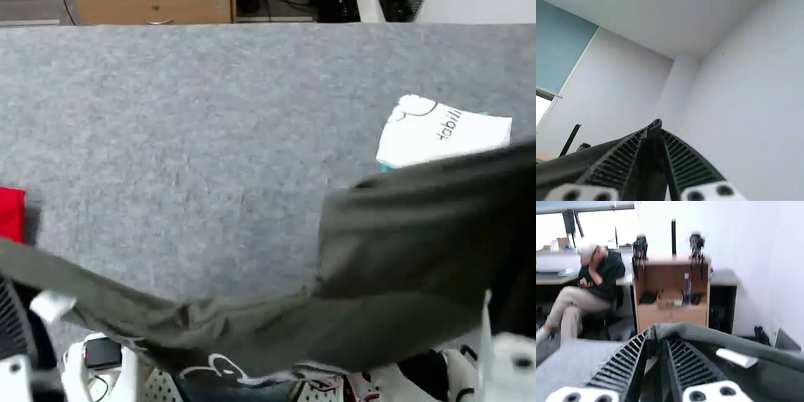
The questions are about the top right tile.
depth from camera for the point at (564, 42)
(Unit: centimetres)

196.0 centimetres

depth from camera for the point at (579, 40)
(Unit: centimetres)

200.2 centimetres

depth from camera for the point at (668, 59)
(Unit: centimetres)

216.1 centimetres

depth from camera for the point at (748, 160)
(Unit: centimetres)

78.0 centimetres

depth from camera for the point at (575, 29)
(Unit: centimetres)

202.3 centimetres

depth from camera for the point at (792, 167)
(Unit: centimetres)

58.6 centimetres

